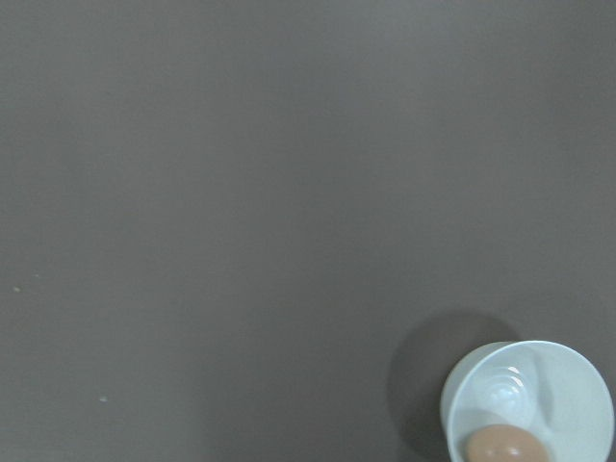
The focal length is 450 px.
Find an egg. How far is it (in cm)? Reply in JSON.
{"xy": [495, 443], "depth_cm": 32.1}
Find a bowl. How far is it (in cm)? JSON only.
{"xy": [535, 385], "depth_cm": 35.0}
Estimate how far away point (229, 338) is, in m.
0.330
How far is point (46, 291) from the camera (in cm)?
31.9
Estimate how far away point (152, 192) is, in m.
0.327
